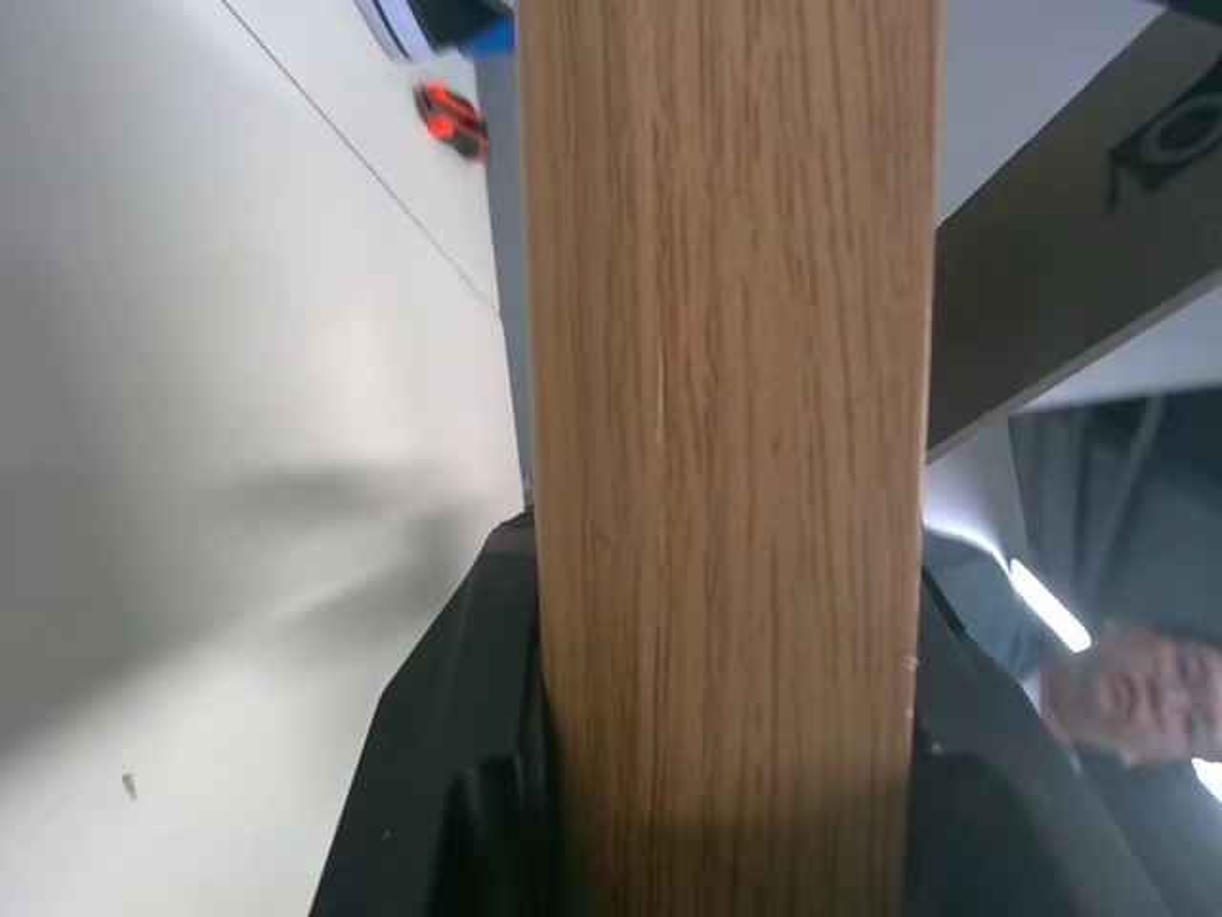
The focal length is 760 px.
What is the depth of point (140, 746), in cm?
16.8
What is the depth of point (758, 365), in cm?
5.5
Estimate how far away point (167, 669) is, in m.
0.179
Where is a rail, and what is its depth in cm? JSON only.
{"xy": [726, 459], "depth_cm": 5.5}
